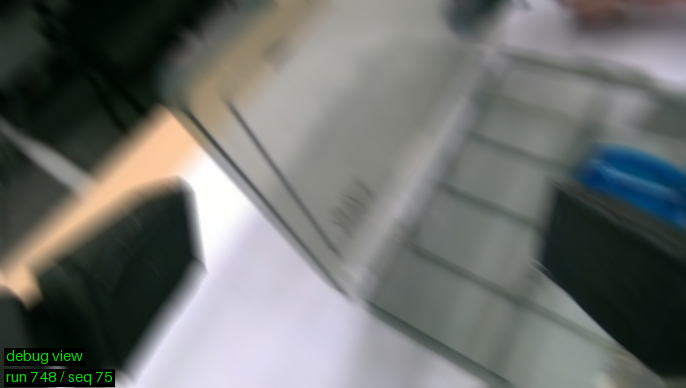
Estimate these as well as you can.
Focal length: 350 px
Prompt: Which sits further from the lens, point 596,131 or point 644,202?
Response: Point 596,131

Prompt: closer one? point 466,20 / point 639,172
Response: Point 639,172

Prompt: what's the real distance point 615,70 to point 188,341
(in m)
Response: 0.314 metres

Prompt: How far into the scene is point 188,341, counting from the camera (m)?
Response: 0.213 metres

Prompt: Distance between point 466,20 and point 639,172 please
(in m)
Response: 0.137 metres

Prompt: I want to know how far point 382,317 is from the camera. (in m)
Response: 0.193 metres

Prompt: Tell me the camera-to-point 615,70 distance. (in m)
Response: 0.219 metres

